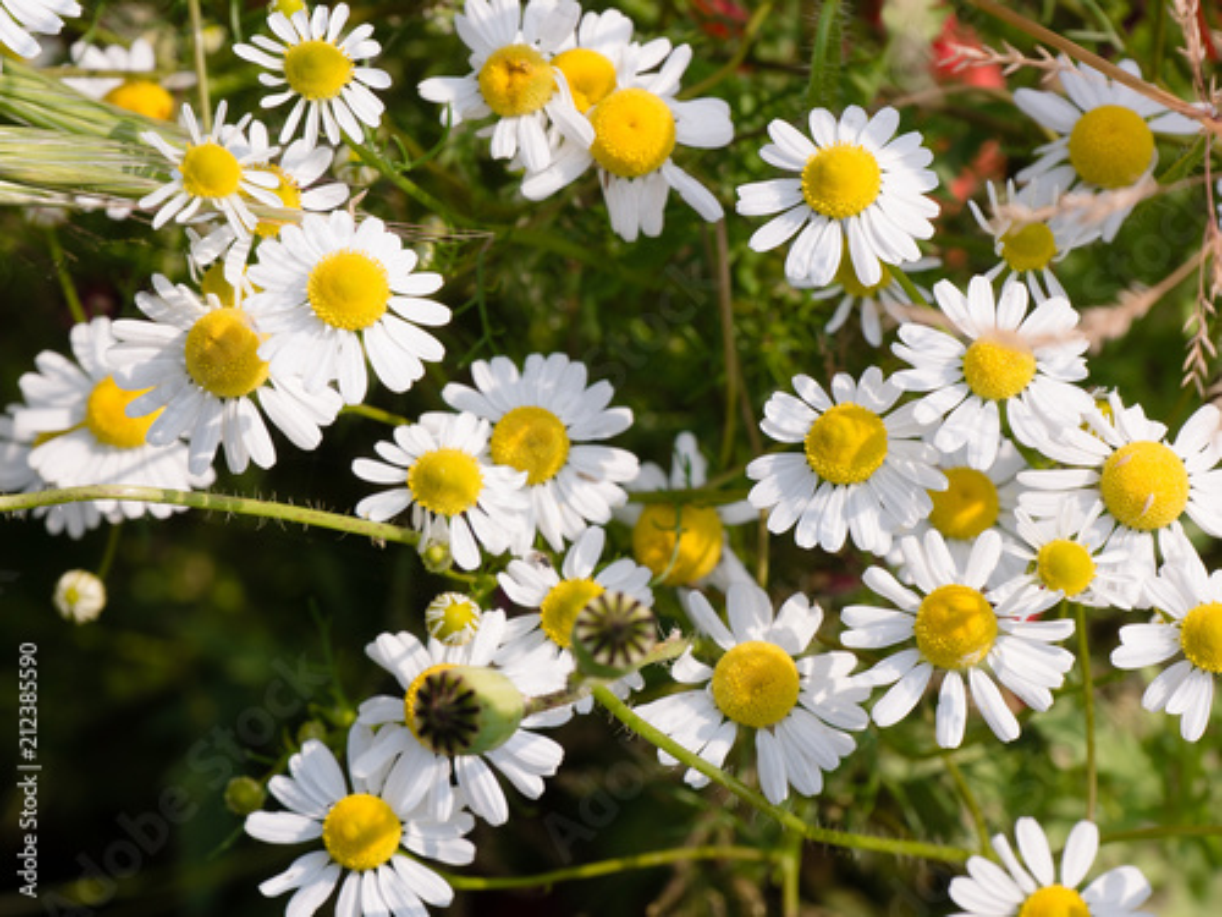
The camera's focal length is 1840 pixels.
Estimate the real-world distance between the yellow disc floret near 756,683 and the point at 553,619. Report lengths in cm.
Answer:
Estimated: 2.2 centimeters.
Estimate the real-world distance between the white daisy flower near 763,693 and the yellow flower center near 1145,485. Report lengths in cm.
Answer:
Estimated: 4.4 centimeters.
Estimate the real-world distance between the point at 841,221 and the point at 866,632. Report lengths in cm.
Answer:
Estimated: 4.3 centimeters.
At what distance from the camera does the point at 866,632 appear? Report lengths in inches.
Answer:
Around 7.4 inches.
